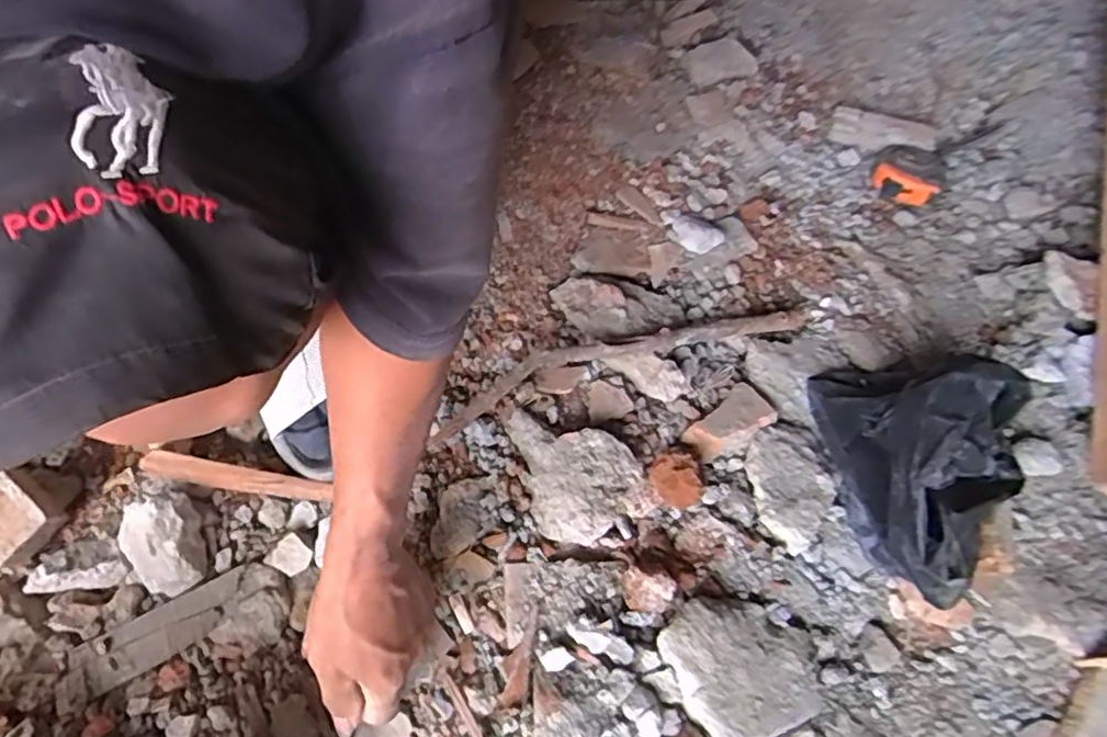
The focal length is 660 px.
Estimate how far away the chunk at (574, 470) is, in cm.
52.5
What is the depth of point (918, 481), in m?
0.432
